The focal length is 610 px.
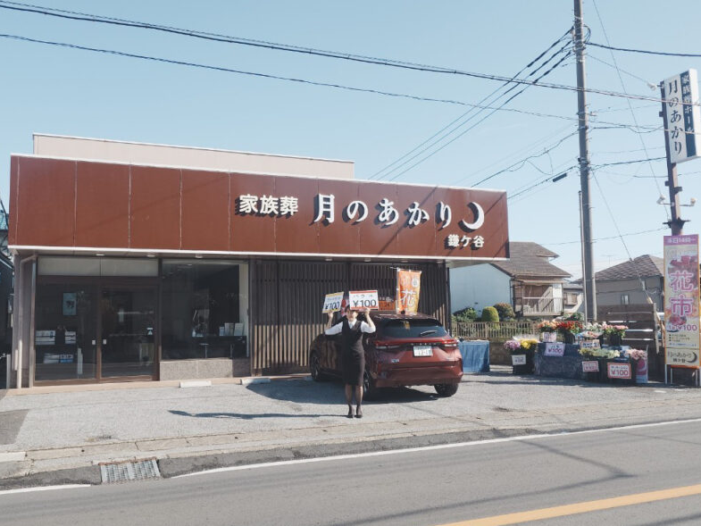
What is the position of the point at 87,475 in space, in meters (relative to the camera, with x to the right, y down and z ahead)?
(-2.90, 2.35, 6.65)

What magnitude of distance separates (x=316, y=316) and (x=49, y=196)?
691 cm

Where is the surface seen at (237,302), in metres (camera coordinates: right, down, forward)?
(-2.80, 0.98, 15.16)

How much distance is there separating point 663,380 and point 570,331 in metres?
2.50

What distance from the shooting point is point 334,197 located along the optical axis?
15170 mm

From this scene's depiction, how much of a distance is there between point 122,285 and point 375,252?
242 inches

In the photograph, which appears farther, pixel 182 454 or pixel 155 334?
pixel 155 334

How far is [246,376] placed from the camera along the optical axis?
14800 mm

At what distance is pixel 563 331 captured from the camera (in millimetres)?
16881

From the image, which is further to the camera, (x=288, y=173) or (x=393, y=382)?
(x=288, y=173)

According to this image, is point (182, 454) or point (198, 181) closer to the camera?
point (182, 454)

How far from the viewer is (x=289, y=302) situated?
15467mm

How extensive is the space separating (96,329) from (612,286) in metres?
42.5

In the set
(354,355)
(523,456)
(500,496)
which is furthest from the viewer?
(354,355)

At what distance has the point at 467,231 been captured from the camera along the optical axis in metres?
16.7

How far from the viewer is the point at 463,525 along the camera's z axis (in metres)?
4.94

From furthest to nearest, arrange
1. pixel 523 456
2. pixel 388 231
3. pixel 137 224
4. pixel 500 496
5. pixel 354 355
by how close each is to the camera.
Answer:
pixel 388 231
pixel 137 224
pixel 354 355
pixel 523 456
pixel 500 496

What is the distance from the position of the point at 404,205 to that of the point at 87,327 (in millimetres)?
8230

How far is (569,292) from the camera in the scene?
178 feet

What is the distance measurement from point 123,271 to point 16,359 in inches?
114

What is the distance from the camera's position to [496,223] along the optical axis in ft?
56.3

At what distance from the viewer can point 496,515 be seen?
5.18 meters

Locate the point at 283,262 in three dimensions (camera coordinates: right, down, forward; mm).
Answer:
(-1699, -23, 15474)
